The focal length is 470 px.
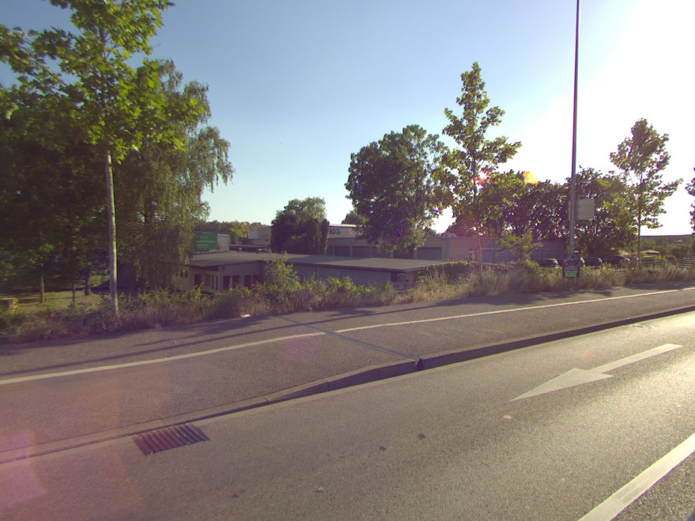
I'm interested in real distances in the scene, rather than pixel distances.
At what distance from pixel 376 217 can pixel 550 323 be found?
36475 millimetres

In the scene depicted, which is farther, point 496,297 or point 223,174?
point 223,174

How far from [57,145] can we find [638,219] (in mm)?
25673

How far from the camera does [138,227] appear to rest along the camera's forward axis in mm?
31063

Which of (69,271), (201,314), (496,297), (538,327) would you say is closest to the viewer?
(538,327)

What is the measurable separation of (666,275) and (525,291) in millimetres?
13811

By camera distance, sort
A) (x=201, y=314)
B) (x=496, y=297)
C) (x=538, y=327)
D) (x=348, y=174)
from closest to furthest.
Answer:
(x=538, y=327) < (x=201, y=314) < (x=496, y=297) < (x=348, y=174)

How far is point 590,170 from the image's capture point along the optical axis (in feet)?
252

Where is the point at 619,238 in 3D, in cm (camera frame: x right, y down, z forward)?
(4322, -333, 7330)

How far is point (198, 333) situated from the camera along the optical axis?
24.2 feet

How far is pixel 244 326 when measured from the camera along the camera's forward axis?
7.94 m

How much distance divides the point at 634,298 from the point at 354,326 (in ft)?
33.1

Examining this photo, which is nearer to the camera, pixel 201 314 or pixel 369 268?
pixel 201 314

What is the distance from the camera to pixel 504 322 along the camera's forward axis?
29.2 ft

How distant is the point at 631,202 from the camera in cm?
2385

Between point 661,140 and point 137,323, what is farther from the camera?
point 661,140

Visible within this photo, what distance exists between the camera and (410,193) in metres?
45.1

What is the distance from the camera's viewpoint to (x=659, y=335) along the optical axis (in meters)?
8.47

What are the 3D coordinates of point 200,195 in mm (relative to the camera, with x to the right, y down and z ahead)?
(-10705, -4557, 33941)

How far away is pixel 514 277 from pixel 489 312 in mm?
6084

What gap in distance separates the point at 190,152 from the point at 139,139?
1034 inches

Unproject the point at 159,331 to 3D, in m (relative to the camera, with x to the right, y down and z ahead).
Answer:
(-3.04, 1.10, 7.58)

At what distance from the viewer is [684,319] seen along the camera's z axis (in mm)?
10195
